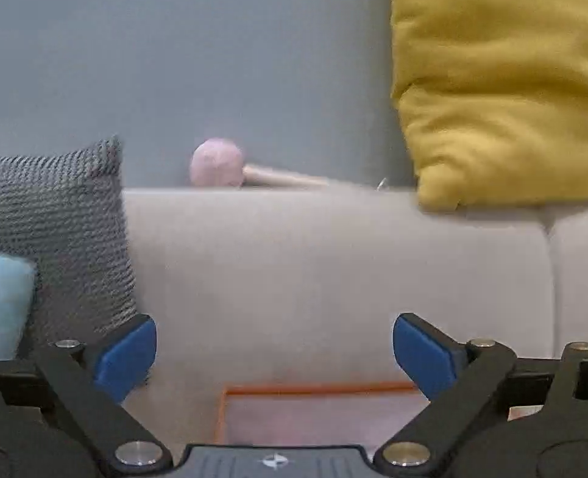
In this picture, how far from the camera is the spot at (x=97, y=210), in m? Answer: Approximately 0.431 meters.
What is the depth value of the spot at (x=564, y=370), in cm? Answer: Close to 8.0 centimeters.
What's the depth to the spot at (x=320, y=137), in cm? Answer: Close to 64.6 centimeters.
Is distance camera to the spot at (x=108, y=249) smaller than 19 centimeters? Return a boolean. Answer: False
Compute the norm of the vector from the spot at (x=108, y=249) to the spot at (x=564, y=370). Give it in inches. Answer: That's roughly 17.0 inches.
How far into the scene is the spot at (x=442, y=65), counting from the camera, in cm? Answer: The depth is 51.9 centimeters.
